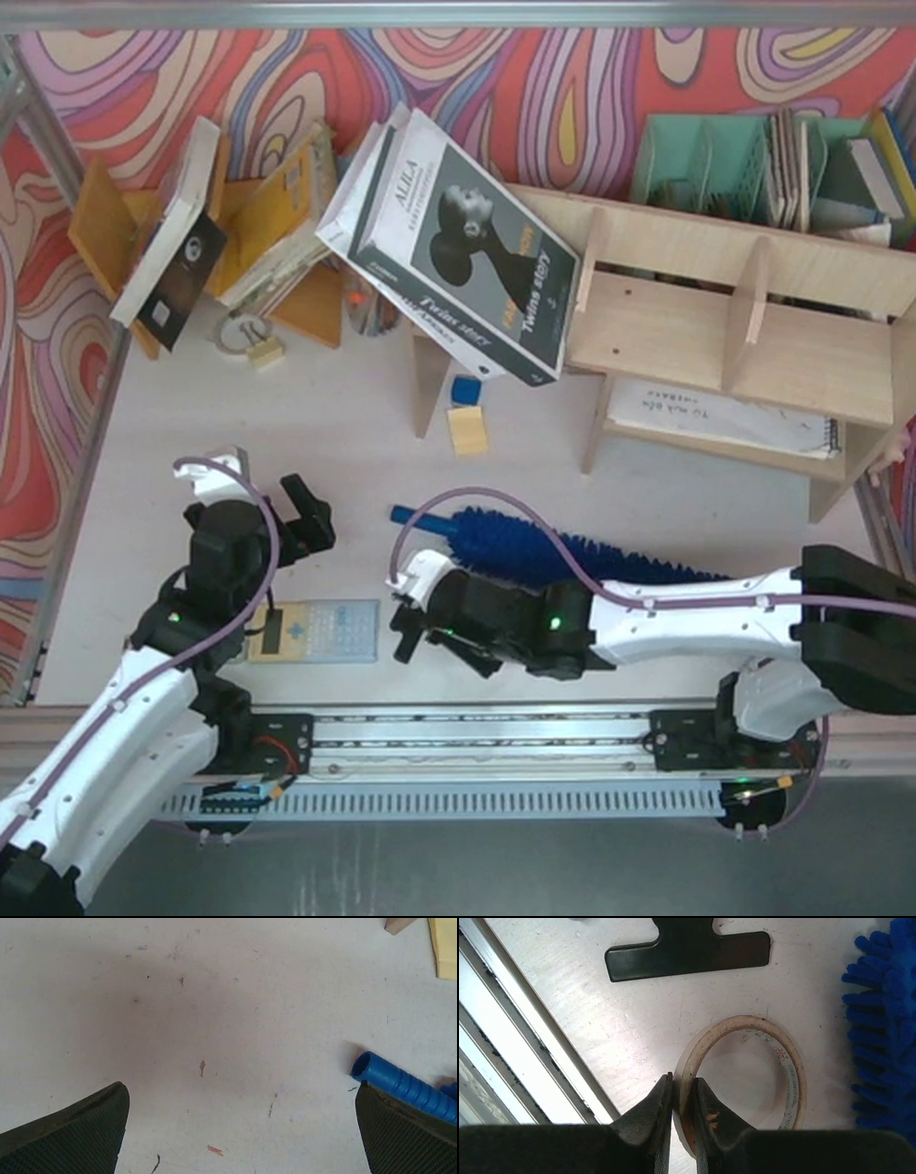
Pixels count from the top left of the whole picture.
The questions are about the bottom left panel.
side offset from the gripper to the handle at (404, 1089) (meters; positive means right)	+0.12
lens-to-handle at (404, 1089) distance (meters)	0.27
